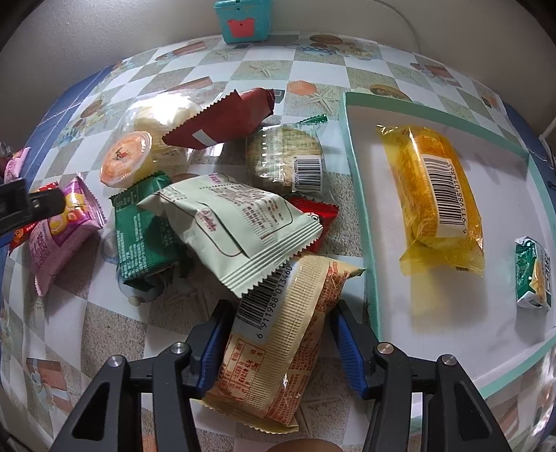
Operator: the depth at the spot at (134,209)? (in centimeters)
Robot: 12.5 cm, roughly.
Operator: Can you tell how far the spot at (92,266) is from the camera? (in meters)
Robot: Depth: 0.135 m.
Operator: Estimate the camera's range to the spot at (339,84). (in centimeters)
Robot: It's about 20.8 cm away.
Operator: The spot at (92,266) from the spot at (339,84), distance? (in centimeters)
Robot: I get 29.3 cm.
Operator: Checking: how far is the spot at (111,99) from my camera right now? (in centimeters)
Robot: 23.7 cm, roughly.
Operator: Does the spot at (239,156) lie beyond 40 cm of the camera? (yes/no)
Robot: No.
